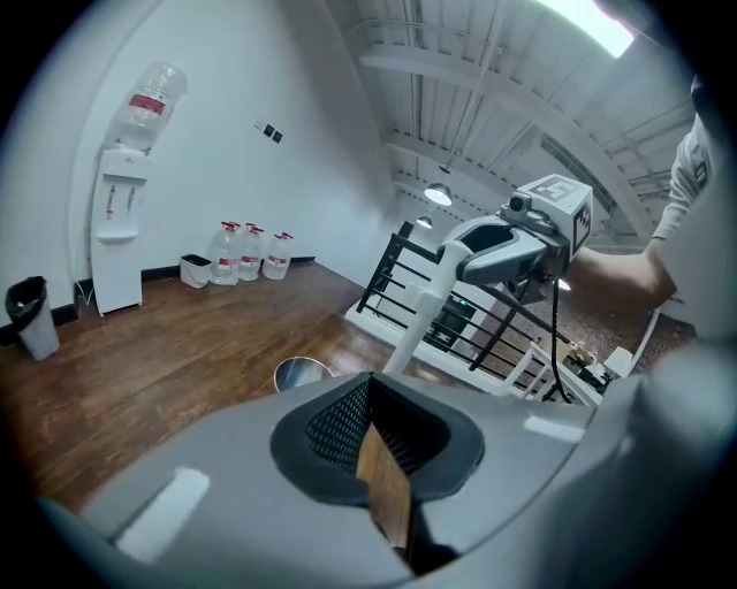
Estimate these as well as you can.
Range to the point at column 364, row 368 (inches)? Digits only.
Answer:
47.9
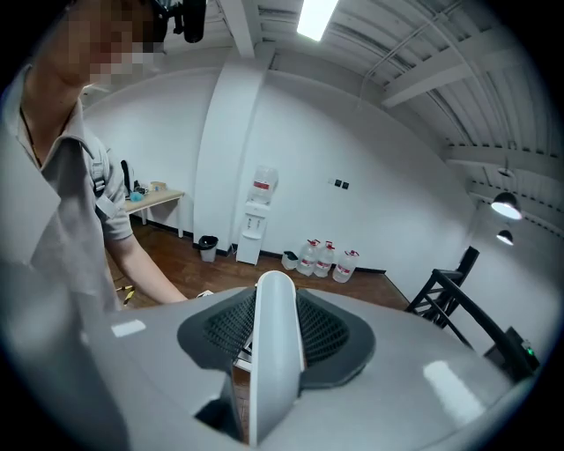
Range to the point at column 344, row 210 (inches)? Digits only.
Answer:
72.6
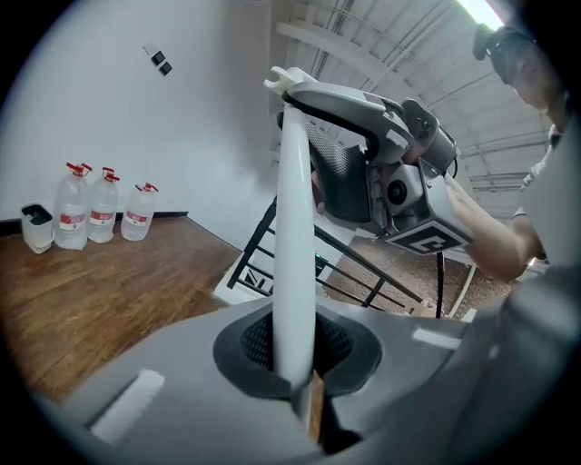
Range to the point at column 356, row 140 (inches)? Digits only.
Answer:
91.9
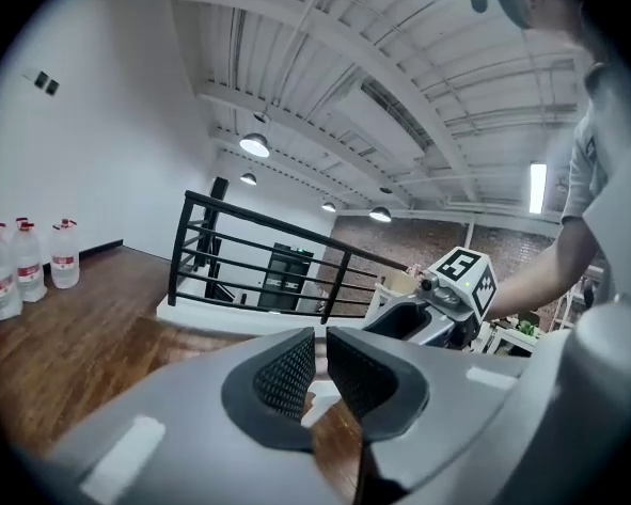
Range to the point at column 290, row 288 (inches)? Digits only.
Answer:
301.5
